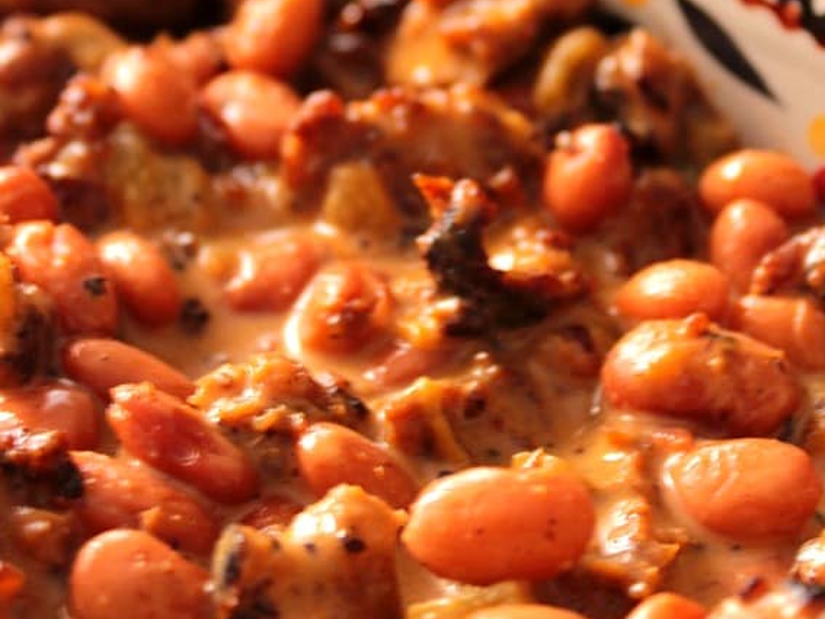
The pinto bean at 702,377 lies at roughly 230 millimeters from the camera.
Measured end to end, the pinto bean at 702,377 is approximately 14 millimeters.
